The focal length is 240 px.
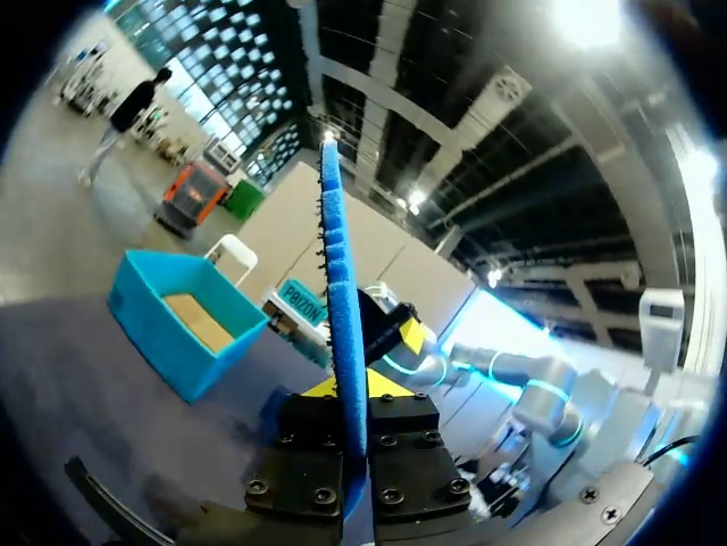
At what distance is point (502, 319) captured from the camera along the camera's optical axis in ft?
6.067

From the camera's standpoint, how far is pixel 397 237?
7.705ft

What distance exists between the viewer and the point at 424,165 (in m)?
5.556

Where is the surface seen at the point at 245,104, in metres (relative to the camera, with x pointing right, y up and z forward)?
(-3.348, 5.063, 5.001)

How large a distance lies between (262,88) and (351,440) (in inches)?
316.75

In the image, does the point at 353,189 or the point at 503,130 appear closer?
the point at 503,130

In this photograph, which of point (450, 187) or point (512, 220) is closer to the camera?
point (512, 220)

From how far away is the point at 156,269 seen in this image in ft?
1.411

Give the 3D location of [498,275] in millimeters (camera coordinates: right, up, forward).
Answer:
(4020, 87, 6262)

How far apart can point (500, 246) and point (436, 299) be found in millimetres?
5021

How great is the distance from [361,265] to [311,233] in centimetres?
63.3

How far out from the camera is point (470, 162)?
14.837 ft

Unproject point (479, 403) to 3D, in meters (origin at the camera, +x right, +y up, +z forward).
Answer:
(1.326, -1.391, 2.193)

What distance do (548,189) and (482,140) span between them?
1.647 meters

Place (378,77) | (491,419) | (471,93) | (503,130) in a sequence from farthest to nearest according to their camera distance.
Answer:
(378,77) → (503,130) → (471,93) → (491,419)

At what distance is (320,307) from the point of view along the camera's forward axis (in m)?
1.822

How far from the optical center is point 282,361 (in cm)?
81.5

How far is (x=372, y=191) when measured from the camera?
7.258 m

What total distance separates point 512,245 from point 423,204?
2903 mm

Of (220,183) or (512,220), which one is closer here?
(220,183)

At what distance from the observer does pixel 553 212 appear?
363.5cm

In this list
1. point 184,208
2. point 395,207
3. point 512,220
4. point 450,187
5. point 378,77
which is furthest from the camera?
point 395,207

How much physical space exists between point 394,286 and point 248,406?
1.903 meters
